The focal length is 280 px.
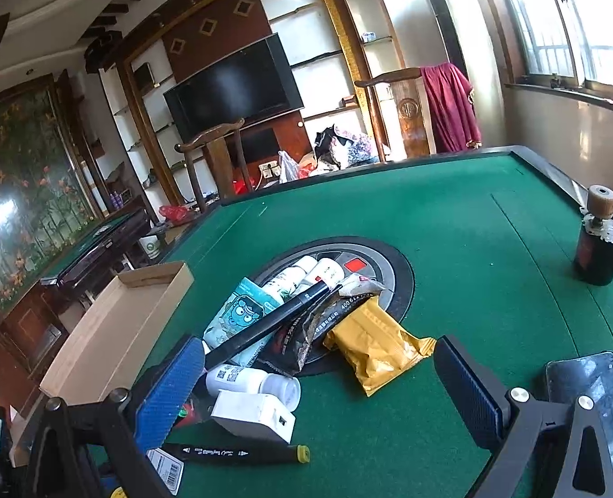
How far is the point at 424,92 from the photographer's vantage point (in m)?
1.002

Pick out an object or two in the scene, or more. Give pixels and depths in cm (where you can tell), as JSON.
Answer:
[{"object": "mustard-yellow snack packet", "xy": [376, 347], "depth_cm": 19.7}, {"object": "dark cylindrical motor", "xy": [596, 247]}, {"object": "white bottle", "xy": [250, 379], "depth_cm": 19.9}]

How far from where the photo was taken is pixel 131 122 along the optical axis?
2438mm

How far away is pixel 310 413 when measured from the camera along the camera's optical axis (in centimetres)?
19.1

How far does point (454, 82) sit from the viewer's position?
873mm

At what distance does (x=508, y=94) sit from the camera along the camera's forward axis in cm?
127.9

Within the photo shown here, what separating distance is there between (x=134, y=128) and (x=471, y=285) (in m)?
3.393

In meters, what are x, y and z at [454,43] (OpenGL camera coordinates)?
(0.913, 1.313, -1.192)

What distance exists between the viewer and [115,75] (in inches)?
81.79

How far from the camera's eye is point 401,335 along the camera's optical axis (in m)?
0.197

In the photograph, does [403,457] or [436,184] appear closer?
[403,457]

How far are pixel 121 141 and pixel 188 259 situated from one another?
2.923 metres

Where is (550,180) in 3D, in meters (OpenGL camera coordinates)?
(0.433, 0.128, -0.338)

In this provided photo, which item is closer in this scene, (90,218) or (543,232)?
(543,232)

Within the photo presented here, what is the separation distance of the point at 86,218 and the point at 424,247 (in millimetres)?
3587

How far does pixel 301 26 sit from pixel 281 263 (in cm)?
223.3

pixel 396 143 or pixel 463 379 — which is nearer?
pixel 463 379

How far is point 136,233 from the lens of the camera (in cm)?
170.4
